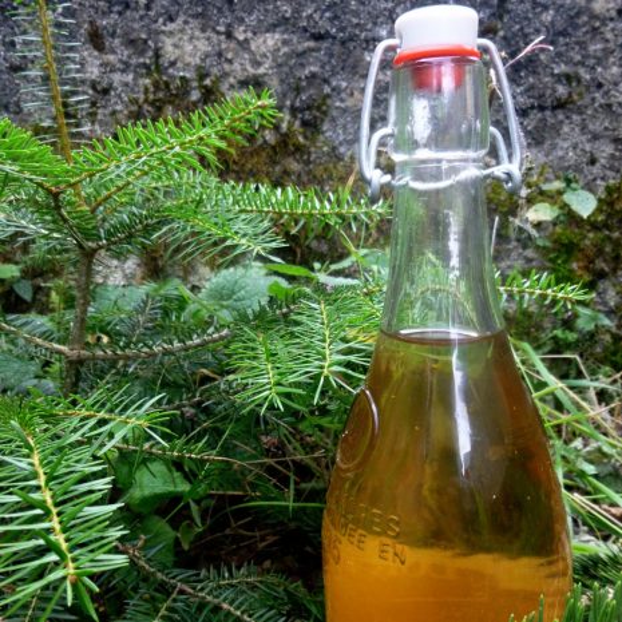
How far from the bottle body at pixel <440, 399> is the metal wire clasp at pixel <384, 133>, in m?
~0.100m

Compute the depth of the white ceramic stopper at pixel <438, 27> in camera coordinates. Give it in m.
~0.352m

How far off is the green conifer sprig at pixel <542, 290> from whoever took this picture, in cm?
~43.5cm

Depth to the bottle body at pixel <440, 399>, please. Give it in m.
~0.380m

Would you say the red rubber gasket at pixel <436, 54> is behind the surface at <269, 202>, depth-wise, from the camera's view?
nope

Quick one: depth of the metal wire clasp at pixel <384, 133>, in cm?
~38.6cm

